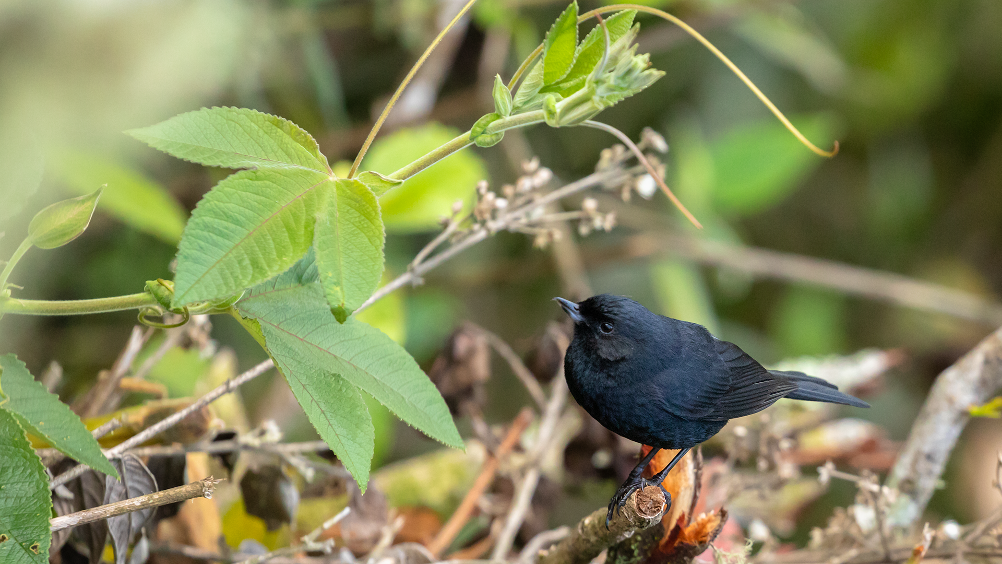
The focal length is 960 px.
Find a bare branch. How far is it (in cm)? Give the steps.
Pixel: (487, 232)
Endpoints: (355, 310), (617, 169)
Span in the image = sqrt((617 - 355)^2 + (310 - 169)^2) = 298 px
Physical span ≈ 13.0 cm
Distance from the camera = focal length * physical span / span in the image = 960 * 13.0 / 298 = 41.9 cm
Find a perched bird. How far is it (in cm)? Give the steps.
Pixel: (667, 382)
Endpoints: (565, 357), (869, 406)
Span in the image = sqrt((869 - 565)^2 + (406 - 357)^2) = 308 px
Physical span ≈ 12.4 cm
Distance from the camera = focal length * physical span / span in the image = 960 * 12.4 / 308 = 38.6 cm
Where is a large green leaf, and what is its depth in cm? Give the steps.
Pixel: (348, 354)
Endpoints: (251, 292), (462, 443)
Span in the image = sqrt((462 - 251)^2 + (443 - 292)^2) = 259 px
Physical span ≈ 8.8 cm
Distance from the camera = focal length * physical span / span in the image = 960 * 8.8 / 259 = 32.6 cm
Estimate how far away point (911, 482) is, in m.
0.477
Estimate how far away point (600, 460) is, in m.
0.511
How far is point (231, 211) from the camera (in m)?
0.290
